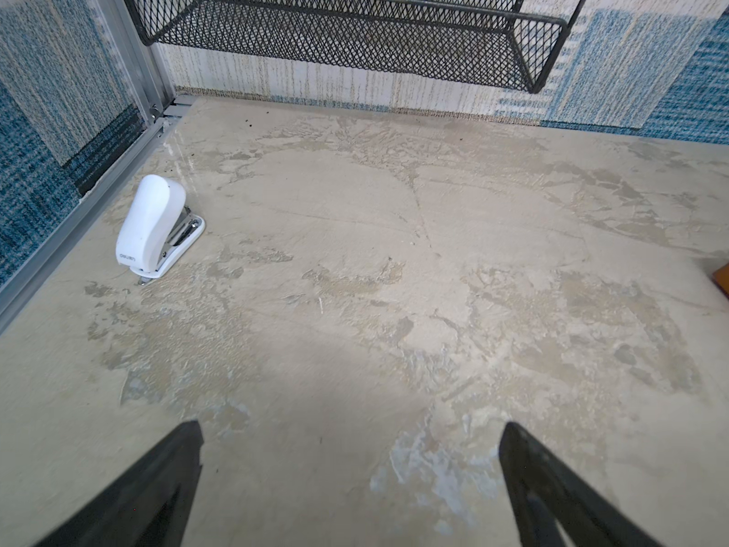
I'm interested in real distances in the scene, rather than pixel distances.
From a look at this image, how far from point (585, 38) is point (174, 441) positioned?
1.568ft

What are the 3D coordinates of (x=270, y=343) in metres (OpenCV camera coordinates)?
(-0.057, 0.040, 0.183)

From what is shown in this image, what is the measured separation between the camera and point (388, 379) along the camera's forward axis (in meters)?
0.177

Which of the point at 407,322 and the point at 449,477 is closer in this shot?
the point at 449,477

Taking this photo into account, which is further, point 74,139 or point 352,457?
point 74,139

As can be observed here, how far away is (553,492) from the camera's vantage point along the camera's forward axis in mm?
80

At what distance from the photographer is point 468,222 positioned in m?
0.261

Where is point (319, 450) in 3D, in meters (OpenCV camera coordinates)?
(-0.023, 0.082, 0.154)

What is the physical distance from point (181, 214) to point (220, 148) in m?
0.111

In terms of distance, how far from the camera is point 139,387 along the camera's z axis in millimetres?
163

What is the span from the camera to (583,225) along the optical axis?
0.890 ft

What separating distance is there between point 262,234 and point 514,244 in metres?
0.200

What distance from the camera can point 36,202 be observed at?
0.267 metres

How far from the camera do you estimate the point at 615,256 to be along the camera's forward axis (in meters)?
0.252

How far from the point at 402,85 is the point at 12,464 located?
432mm

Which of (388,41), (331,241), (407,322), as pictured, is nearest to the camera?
(407,322)

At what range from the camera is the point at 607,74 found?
0.363 m

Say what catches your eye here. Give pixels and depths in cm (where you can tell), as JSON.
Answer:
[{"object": "black mesh shelf", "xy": [355, 37]}, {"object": "white stapler", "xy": [154, 226], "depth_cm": 18.7}]
